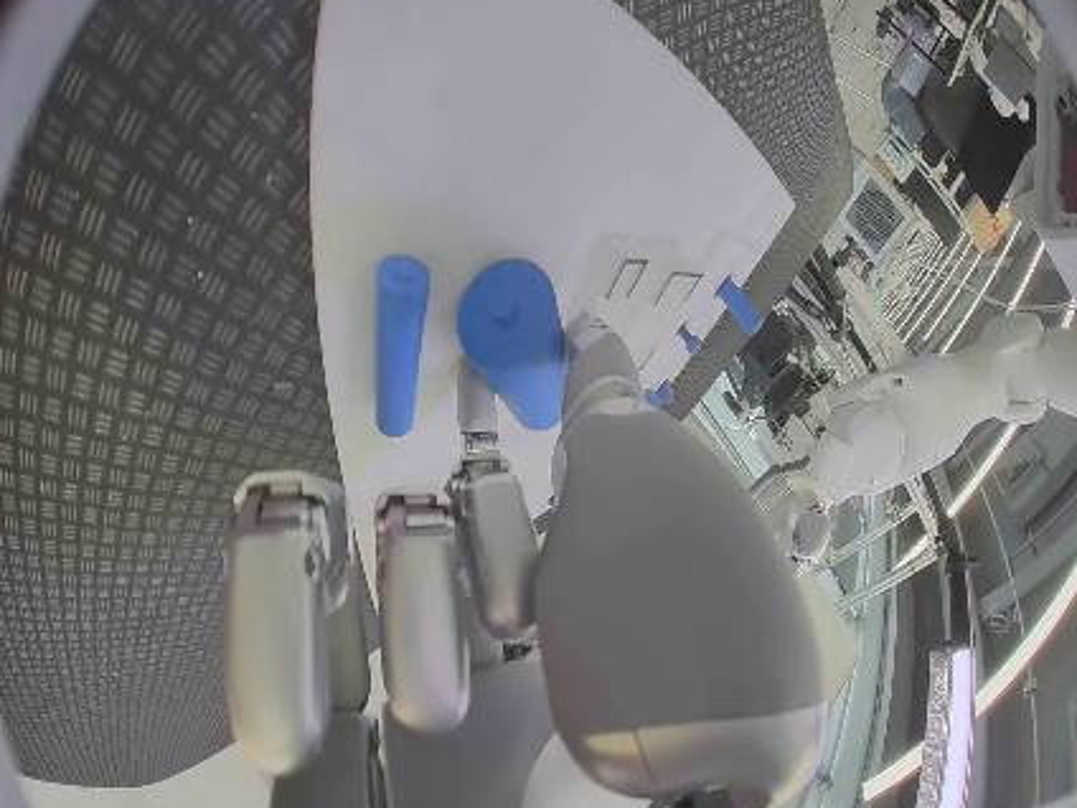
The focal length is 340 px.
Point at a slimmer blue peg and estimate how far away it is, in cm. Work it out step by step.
Pixel: (402, 341)
Edges: (402, 255), (402, 435)
Span in the image = 435 - 255 = 180 px
Real span ≈ 4.8 cm
Distance from the camera = focal length * real span / span in the image = 340 * 4.8 / 180 = 9.1 cm
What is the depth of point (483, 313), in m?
0.110
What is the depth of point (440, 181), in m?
0.077
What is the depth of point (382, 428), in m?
0.105
